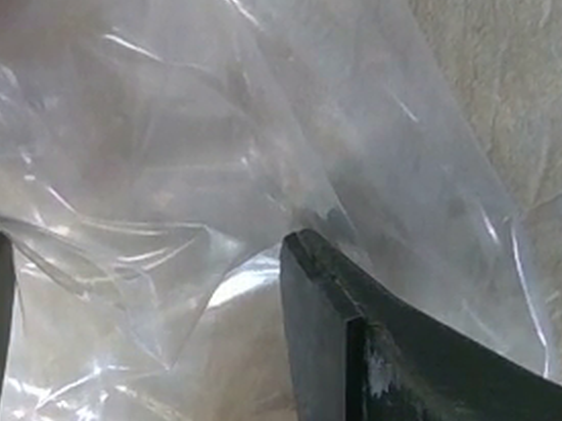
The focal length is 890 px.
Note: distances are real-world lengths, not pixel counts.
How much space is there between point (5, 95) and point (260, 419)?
7.5 centimetres

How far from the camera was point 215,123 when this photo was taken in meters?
0.143

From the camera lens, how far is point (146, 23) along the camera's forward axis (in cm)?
13.7

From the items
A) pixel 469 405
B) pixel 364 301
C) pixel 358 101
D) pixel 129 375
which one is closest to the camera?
pixel 469 405

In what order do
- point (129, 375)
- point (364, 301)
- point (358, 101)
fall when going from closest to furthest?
point (364, 301), point (358, 101), point (129, 375)

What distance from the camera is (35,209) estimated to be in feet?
0.520

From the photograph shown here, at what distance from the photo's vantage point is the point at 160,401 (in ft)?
0.557

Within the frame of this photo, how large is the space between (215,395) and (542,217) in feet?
0.220

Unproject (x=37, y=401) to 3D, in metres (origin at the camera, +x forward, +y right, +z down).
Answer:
(0.177, -0.050, 0.039)

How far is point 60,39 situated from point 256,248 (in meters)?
0.048

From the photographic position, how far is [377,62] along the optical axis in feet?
0.434

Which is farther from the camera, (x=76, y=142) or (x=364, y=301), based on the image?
(x=76, y=142)

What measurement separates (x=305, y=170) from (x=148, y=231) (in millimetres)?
32

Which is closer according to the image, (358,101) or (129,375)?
(358,101)

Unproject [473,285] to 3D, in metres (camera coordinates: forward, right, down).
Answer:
(0.147, 0.030, 0.012)

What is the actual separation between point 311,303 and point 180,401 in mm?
53

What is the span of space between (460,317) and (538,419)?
0.075 m

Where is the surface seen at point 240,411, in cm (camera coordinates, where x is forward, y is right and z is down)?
(16.7, -0.8, 3.7)

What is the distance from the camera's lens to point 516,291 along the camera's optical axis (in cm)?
14.7

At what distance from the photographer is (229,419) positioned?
0.167 metres

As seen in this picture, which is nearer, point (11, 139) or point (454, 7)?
point (454, 7)

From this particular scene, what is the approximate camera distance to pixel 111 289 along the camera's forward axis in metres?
0.163

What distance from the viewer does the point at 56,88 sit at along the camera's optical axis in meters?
0.146
